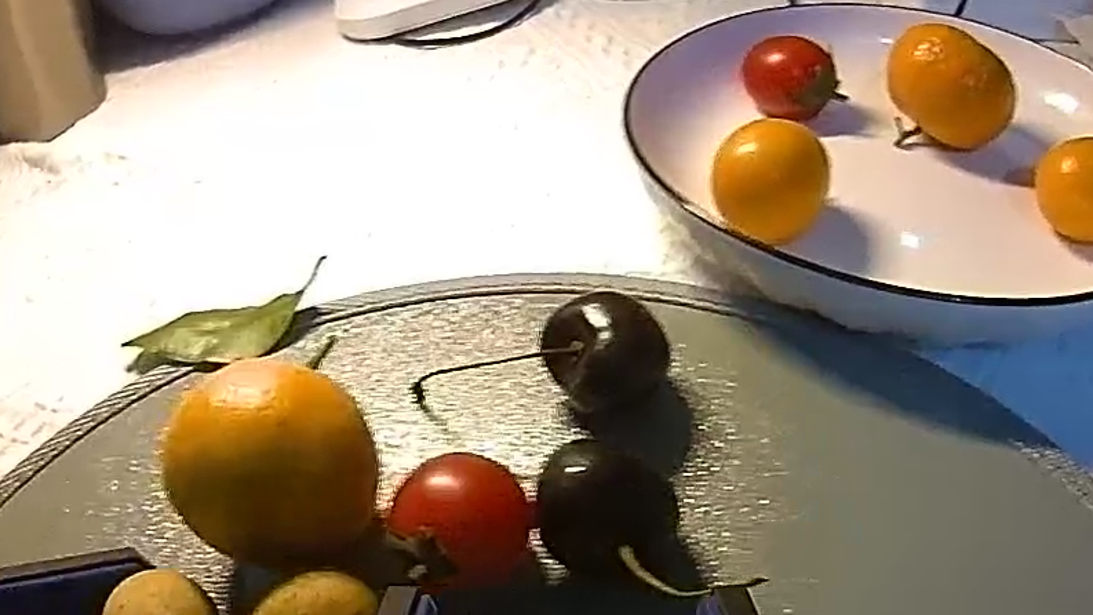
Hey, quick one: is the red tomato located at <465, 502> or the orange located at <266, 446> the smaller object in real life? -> The red tomato.
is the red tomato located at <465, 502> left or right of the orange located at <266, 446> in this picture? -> Right.
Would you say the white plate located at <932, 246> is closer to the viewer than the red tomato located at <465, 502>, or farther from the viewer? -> Farther.
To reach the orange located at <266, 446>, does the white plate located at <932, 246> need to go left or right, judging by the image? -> Left.
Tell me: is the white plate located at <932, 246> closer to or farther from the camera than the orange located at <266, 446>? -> Farther.
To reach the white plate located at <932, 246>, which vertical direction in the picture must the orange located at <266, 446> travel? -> Up.
